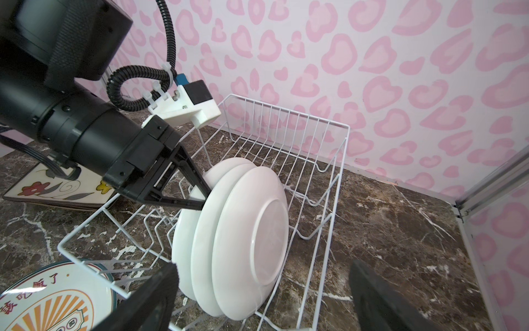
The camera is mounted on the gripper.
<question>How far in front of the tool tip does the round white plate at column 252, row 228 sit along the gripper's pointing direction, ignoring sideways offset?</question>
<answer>Still 0.110 metres.</answer>
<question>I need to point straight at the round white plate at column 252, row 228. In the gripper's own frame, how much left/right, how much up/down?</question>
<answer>Move 0.014 metres to the left and 0.078 metres down.</answer>
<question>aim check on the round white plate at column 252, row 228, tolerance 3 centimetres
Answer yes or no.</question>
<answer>No.</answer>
